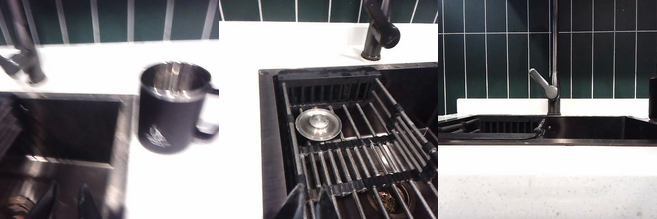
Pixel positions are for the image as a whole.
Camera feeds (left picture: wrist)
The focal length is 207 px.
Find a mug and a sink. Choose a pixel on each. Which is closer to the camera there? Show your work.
Mug: at (172, 106), depth ≈ 23.3 cm
Sink: at (72, 128), depth ≈ 46.8 cm
Comparison: 23.3 < 46.8
Closer: mug
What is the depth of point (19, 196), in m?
0.495
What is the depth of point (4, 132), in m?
0.442
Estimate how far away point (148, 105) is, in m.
0.252
